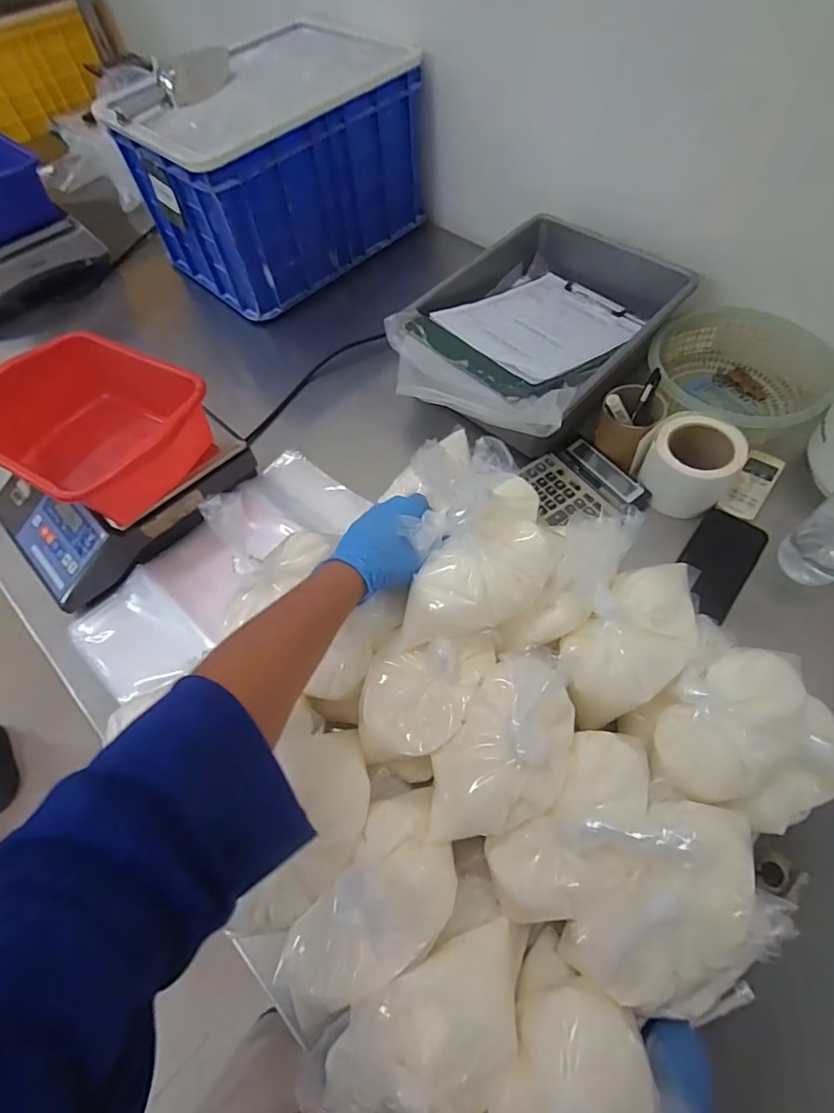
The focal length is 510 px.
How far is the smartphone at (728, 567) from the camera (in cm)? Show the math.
Opposite edges: (749, 522), (698, 612)
Physical size across the line of sight ~ 13.2 cm
Size in pixels = sqrt((749 - 698)**2 + (612 - 522)**2) = 103 px
Depth = focal length * physical size / size in pixels = 510 * 13.2 / 103 = 65.4 cm
